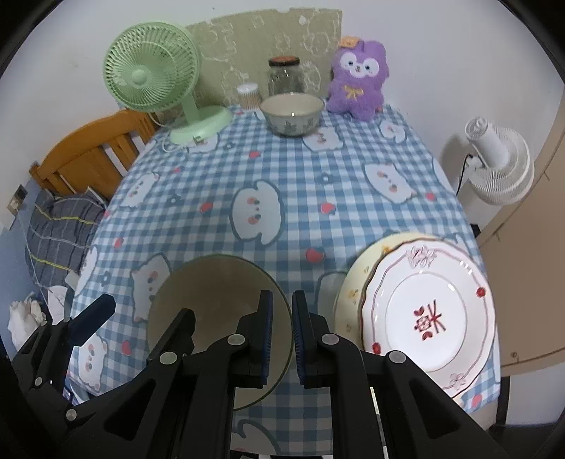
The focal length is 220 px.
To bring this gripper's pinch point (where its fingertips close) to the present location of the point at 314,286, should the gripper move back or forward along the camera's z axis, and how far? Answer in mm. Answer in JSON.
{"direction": "forward", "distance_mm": 118}

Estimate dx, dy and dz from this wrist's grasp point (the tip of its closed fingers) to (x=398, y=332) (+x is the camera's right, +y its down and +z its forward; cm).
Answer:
(11.9, 5.5, 5.6)

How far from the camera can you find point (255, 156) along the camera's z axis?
0.378 m

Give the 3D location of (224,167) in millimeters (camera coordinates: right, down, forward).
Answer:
(-102, -135, 370)

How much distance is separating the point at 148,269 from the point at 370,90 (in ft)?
1.821

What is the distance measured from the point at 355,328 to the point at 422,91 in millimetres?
672

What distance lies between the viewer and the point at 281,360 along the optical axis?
0.440 ft

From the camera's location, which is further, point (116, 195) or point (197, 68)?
point (116, 195)

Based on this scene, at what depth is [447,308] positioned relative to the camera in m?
0.186

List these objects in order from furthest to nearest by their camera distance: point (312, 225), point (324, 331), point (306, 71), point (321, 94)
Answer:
point (321, 94)
point (306, 71)
point (312, 225)
point (324, 331)

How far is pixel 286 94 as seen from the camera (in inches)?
15.23

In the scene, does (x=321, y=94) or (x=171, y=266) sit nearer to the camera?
(x=171, y=266)

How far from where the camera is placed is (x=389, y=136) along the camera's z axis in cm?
38.7

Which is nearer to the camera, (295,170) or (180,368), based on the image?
(180,368)

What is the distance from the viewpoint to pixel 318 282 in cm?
24.8

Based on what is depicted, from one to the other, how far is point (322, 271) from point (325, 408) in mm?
160

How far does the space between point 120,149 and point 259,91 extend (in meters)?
0.531

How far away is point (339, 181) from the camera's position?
0.328 meters

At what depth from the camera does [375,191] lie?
12.30 inches

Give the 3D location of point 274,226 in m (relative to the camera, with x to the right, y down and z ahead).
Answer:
(-0.008, -0.022, 0.295)

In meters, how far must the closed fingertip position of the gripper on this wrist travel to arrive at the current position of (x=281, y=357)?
0.043

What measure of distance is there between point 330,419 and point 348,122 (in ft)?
1.733

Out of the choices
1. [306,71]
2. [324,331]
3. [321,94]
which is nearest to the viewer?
[324,331]

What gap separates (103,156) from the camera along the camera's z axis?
590 millimetres

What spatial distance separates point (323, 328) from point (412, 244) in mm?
176

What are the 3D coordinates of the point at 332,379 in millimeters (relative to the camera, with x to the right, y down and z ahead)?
(18, 48, 64)

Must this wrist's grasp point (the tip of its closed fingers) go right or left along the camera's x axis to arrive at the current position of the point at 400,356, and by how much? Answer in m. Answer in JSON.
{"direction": "right", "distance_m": 0.043}
